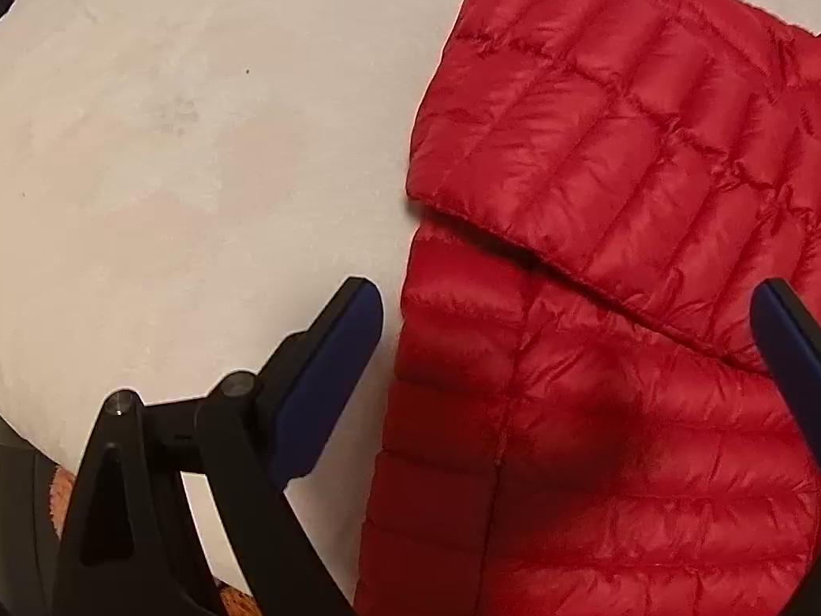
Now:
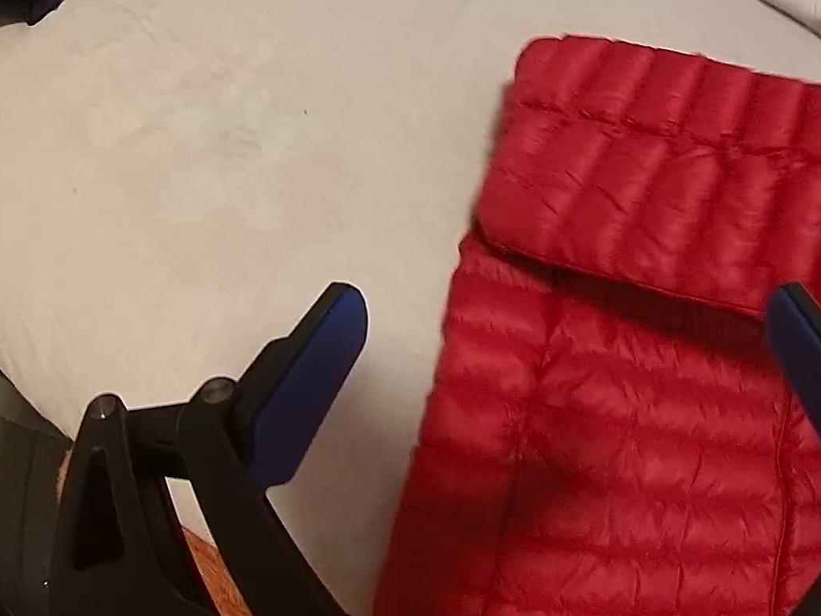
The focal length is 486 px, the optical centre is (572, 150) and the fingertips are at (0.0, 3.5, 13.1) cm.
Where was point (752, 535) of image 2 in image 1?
[782, 532]
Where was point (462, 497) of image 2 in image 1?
[435, 511]
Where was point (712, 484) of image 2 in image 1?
[735, 477]
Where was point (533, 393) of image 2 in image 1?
[511, 384]
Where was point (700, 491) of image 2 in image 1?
[721, 487]
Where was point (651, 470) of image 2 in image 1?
[661, 466]
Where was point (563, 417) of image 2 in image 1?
[548, 411]
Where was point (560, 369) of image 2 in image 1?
[542, 352]
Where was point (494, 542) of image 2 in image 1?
[477, 561]
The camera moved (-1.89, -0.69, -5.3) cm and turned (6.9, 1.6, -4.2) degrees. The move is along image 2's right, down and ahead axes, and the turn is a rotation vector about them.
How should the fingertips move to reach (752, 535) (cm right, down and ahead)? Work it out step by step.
Match in image 1: (782, 532)
Lens distortion: large, but it mostly cancels out here
Corrected for the turn = (782, 532) rotated by (-6.9, -1.6, 4.2) degrees = (755, 648)
Parallax in y = 648 − 535 = 113 px
Pixels from centre = 648 − 150 = 498 px
Depth = (focal length × move down − pixels from centre × move ahead) / parallax = (486 × (-0.69) − 498 × (-5.3)) / 113 = (-335.34 − (-2639.4)) / 113 = 2304.06 / 113 = 20.4 cm
Right of the camera ≈ 10.7 cm
Down from the camera ≈ 22.7 cm
From the fingertips = (right, down, depth) − fingertips = (10.7, 22.7, 20.4) − (0.0, 3.5, 13.1) = (10.7, 19.2, 7.3) cm
If I closed now, would that point be between the fingertips? no
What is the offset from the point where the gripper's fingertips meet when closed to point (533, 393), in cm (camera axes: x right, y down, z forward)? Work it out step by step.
Match in image 1: (511, 384)
Lens distortion: too large to triangulate
Estimated depth ≈ 22.5 cm
Right of the camera ≈ -2.0 cm
Down from the camera ≈ 12.4 cm
From the fingertips = (right, down, depth) − fingertips = (-2.0, 12.4, 22.5) − (0.0, 3.5, 13.1) = (-2.0, 8.9, 9.4) cm
If I closed now, would that point be between the fingertips? no
